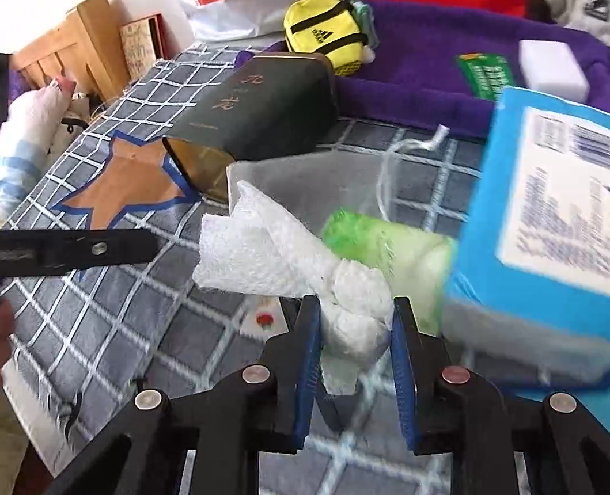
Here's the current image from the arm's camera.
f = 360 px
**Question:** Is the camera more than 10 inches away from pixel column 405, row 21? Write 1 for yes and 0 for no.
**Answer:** 1

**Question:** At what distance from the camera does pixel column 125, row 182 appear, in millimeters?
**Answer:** 315 millimeters.

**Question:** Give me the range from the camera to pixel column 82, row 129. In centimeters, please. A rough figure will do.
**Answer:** 96 centimeters.

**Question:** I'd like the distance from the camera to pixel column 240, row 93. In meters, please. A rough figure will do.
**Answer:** 0.24 meters.

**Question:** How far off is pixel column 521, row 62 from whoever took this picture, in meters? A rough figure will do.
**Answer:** 0.26 meters.

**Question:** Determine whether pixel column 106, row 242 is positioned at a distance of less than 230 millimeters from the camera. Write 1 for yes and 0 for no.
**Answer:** 1

